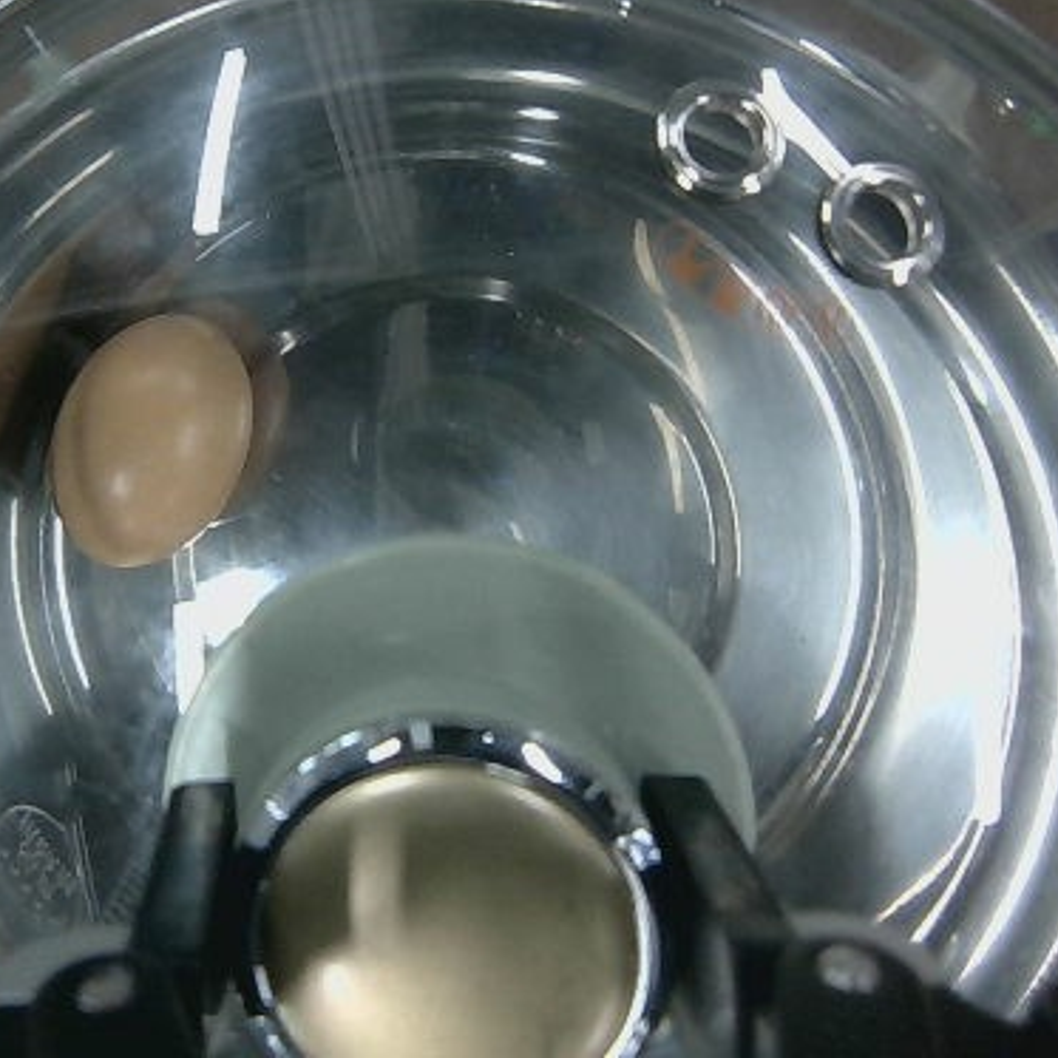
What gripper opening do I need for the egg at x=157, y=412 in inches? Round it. Roughly 2 in.
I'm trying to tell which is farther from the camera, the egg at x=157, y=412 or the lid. The egg.
